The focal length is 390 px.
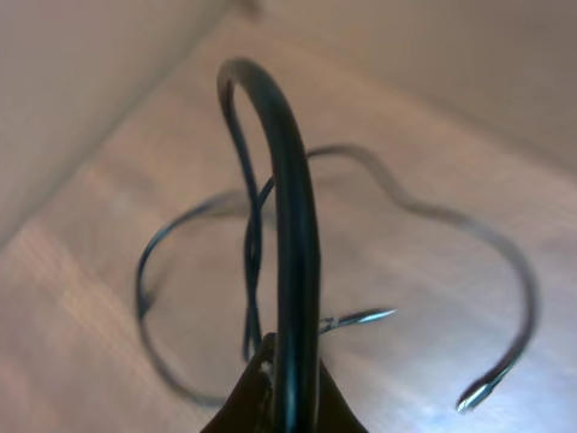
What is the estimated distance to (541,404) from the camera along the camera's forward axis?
0.308 metres

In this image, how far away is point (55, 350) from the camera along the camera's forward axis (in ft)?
1.313

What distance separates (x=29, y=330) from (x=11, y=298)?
0.046 metres

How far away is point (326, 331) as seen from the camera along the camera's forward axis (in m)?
0.357

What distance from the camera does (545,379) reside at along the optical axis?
1.029 ft

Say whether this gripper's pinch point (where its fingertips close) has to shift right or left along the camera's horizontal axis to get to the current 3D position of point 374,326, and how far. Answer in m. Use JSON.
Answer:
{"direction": "right", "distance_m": 0.078}

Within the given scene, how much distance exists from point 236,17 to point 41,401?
495mm

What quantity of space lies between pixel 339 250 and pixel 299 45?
264mm

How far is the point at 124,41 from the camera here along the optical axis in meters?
0.457

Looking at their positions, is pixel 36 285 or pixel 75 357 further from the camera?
pixel 36 285

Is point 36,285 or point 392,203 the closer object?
point 392,203

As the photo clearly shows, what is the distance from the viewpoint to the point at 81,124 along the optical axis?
0.466m

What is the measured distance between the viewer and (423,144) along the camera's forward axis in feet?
1.325

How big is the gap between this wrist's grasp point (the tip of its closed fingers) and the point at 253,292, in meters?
0.292

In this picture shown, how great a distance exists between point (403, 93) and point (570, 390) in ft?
1.042

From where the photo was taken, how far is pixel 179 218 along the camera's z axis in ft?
1.399

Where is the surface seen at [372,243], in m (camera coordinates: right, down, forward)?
(0.081, 0.026, 0.378)

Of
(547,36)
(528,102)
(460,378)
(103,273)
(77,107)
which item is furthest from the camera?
(77,107)

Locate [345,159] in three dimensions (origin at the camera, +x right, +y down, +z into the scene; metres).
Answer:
(0.060, -0.060, 0.413)

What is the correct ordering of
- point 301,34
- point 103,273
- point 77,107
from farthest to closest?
point 301,34 → point 77,107 → point 103,273

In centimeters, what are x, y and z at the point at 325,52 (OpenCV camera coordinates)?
(4.4, -19.7, 46.7)

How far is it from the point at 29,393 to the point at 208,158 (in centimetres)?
30.2

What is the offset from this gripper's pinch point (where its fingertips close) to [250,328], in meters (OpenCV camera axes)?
(-0.036, 0.073, 0.276)

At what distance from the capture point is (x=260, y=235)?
39.9cm

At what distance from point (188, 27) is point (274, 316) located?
0.385m

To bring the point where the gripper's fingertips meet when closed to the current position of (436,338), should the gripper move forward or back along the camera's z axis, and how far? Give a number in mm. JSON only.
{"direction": "forward", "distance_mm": 244}

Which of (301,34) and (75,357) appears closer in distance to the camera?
(75,357)
